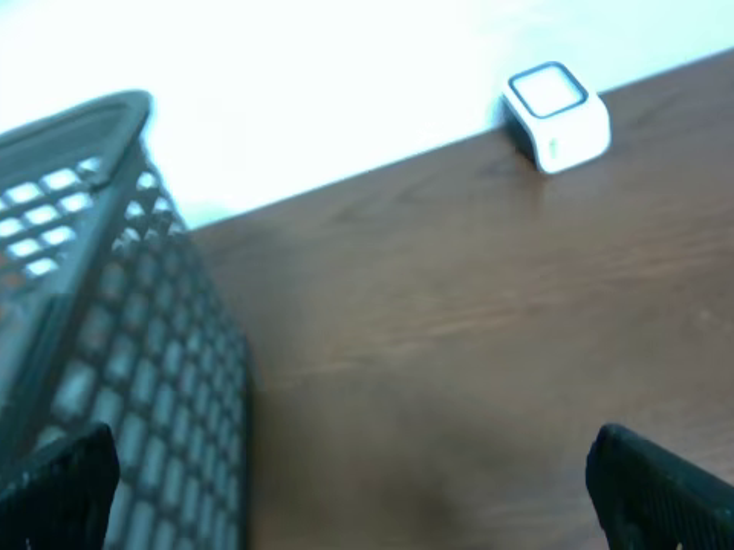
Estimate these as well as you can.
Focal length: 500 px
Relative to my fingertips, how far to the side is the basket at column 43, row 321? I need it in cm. Approximately 11.4 cm left.
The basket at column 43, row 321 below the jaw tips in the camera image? No.
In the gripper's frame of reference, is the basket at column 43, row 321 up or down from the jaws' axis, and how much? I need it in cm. It's 2.5 cm down in the gripper's frame.
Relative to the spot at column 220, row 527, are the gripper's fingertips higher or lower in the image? The gripper's fingertips are higher in the image.
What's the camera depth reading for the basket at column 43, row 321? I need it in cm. 18.5 cm or so.
